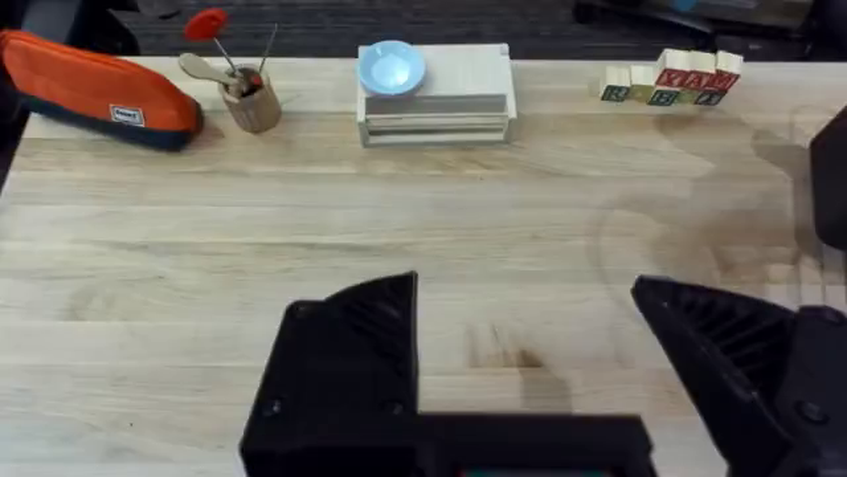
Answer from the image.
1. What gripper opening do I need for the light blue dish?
I'd put it at 0.079m.
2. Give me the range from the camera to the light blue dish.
Maybe 0.570m.
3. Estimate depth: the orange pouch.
Somewhere near 0.551m.
